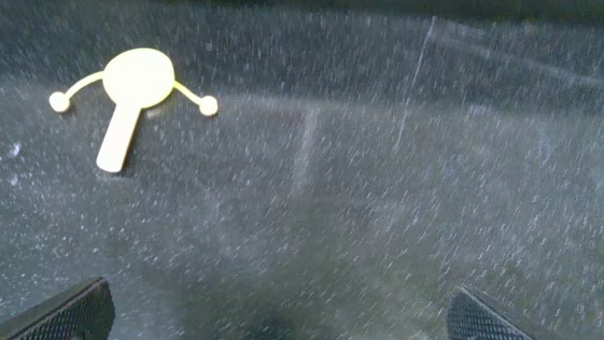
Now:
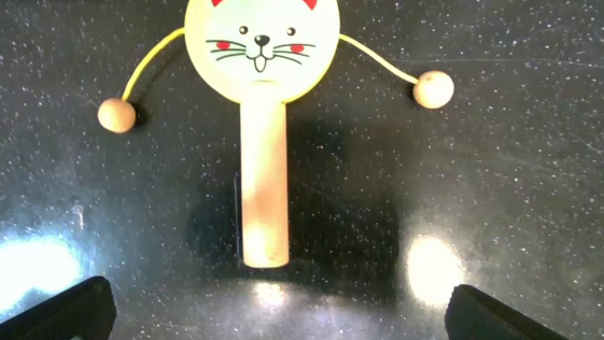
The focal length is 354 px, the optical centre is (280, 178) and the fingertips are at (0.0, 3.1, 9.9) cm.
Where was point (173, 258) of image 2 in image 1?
[61, 174]
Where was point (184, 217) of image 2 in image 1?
[75, 153]
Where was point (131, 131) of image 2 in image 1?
[65, 113]
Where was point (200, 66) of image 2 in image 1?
[106, 88]
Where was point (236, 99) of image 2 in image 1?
[115, 102]
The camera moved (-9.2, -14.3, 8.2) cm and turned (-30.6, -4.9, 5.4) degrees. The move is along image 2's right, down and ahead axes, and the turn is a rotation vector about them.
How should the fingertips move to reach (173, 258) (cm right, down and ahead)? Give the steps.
Same point in image 1: (61, 174)
Lens distortion: small
Without the rotation = (61, 174) rotated by (30.6, 4.9, -5.4) degrees = (65, -7)
Parallax in y = -7 - 258 = -265 px
Pixels from centre = -7 - 178 = -185 px
Depth = (focal length * move down - pixels from centre * move ahead) / parallax = (354 * (-14.3) - (-185) * 8.2) / (-265) = (-5062.2 - (-1517)) / (-265) = -3545.2 / (-265) = 13.4 cm
Right of the camera = (x - centre x) * depth / focal length = (173 - 280) * 13.4 / 354 = -4.1 cm
Down from the camera = (y - centre y) * depth / focal length = (258 - 178) * 13.4 / 354 = 3.0 cm
Offset = (right, down, depth) - fingertips = (-4.1, 3.0, 13.4) - (0.0, 3.1, 9.9) = (-4.1, -0.1, 3.5) cm
Would closing now pinch that exact spot? no
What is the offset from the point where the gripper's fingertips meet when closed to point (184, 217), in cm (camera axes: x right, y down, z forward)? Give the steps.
Same point in image 1: (75, 153)
Lens distortion: small
Without the rotation = (75, 153) rotated by (30.6, 4.9, -5.4) degrees = (69, -36)
Parallax in y = -36 - 217 = -253 px
Pixels from centre = -36 - 178 = -214 px
Depth = (focal length * move down - pixels from centre * move ahead) / parallax = (354 * (-14.3) - (-214) * 8.2) / (-253) = (-5062.2 - (-1754.8)) / (-253) = -3307.4 / (-253) = 13.1 cm
Right of the camera = (x - centre x) * depth / focal length = (184 - 280) * 13.1 / 354 = -3.6 cm
Down from the camera = (y - centre y) * depth / focal length = (217 - 178) * 13.1 / 354 = 1.4 cm
Offset = (right, down, depth) - fingertips = (-3.6, 1.4, 13.1) - (0.0, 3.1, 9.9) = (-3.6, -1.7, 3.2) cm
Would closing now pinch that exact spot? no
